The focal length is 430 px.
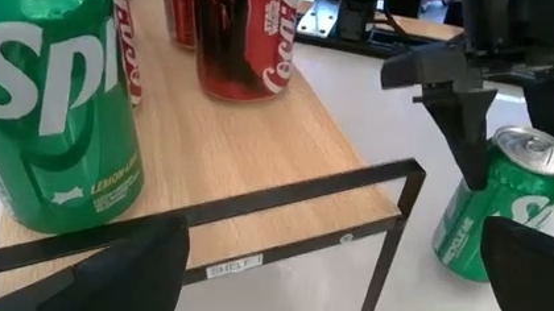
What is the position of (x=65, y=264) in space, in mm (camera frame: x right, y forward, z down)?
(-90, 181, 46)

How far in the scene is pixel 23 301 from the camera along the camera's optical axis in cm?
6.5

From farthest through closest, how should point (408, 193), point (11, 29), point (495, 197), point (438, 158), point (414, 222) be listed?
point (438, 158) > point (414, 222) > point (495, 197) > point (408, 193) > point (11, 29)

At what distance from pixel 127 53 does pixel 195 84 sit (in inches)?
2.56

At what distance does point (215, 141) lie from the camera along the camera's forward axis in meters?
0.261

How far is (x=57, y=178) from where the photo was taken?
0.560 ft

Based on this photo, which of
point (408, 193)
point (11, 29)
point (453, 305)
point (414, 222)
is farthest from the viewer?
point (414, 222)

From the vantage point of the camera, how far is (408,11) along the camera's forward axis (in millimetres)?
914

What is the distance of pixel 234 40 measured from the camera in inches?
9.94

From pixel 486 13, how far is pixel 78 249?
270mm

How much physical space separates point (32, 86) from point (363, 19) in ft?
1.854

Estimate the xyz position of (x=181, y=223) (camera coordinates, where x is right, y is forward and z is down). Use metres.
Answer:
(-0.024, 0.106, 0.017)

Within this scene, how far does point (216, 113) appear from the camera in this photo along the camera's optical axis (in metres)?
0.283

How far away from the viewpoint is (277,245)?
0.680 feet

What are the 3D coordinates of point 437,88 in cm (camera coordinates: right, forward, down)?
(10.1, 26.8, -4.2)

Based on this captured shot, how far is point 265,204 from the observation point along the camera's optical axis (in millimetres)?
182

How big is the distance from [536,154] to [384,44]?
40.8 cm

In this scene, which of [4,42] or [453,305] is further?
[453,305]

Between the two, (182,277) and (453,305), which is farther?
(453,305)

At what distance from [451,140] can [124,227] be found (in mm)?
224

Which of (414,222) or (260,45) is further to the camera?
(414,222)

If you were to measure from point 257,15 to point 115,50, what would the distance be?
0.100 m

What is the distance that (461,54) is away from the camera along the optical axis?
0.854ft
